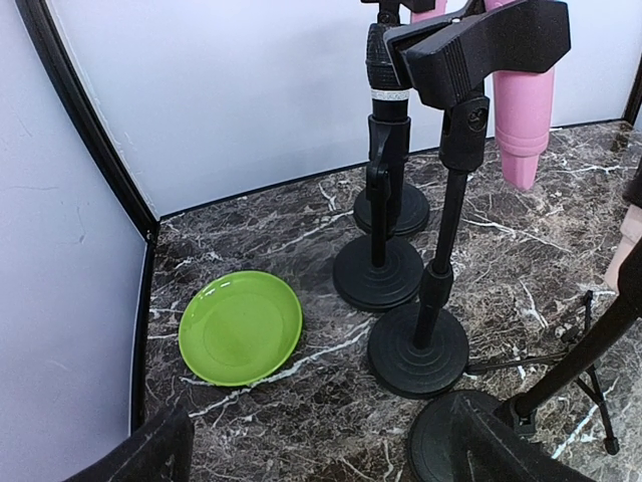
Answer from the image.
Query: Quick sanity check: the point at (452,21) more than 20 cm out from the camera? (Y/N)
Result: N
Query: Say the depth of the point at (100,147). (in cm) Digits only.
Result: 44.6
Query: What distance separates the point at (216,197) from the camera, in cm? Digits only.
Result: 59.4
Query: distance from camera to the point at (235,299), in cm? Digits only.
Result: 41.0
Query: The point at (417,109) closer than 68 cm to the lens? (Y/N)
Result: Y
